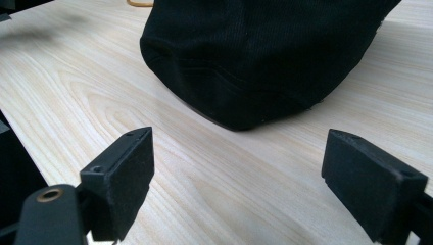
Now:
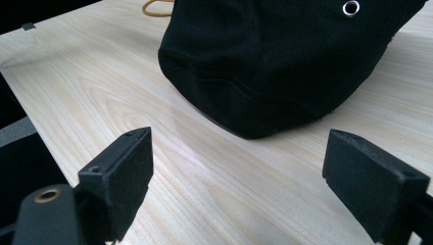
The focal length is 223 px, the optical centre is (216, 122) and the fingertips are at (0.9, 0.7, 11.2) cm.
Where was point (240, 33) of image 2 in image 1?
[223, 18]
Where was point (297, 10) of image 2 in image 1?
out of view
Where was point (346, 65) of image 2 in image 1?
[335, 52]
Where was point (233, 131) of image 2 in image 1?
[219, 122]
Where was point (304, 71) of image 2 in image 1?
[292, 58]
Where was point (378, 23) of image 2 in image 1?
[368, 8]
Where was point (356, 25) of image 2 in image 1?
[346, 7]
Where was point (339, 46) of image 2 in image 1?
[328, 31]
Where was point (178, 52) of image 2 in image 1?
[160, 40]
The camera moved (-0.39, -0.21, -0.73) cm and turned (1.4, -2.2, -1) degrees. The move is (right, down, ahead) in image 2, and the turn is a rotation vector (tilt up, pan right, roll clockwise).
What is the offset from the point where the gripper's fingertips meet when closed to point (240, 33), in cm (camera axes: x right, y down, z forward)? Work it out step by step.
In image 1: (223, 18)
Lens distortion: small
Corrected for the turn = (223, 18) rotated by (-1.4, 2.2, 1) degrees = (233, 25)
Disparity in y = 25 - 33 = -8 px, too small to triangulate
Depth: about 13.3 cm
Right of the camera = (x - centre x) * depth / focal length = (240 - 216) * 13.3 / 223 = 1.4 cm
Down from the camera = (y - centre y) * depth / focal length = (33 - 122) * 13.3 / 223 = -5.3 cm
From the fingertips = (right, down, depth) - fingertips = (1.4, -5.3, 13.3) - (0.9, 0.7, 11.2) = (0.5, -6.0, 2.1) cm
Between the fingers? no
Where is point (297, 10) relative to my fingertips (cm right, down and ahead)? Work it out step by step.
In image 1: out of view, so can't triangulate
Depth: about 12.3 cm
Right of the camera = (x - centre x) * depth / focal length = (297 - 216) * 12.3 / 223 = 4.5 cm
Down from the camera = (y - centre y) * depth / focal length = (10 - 122) * 12.3 / 223 = -6.2 cm
From the fingertips = (right, down, depth) - fingertips = (4.5, -6.2, 12.3) - (0.9, 0.7, 11.2) = (3.6, -6.9, 1.1) cm
Between the fingers? no
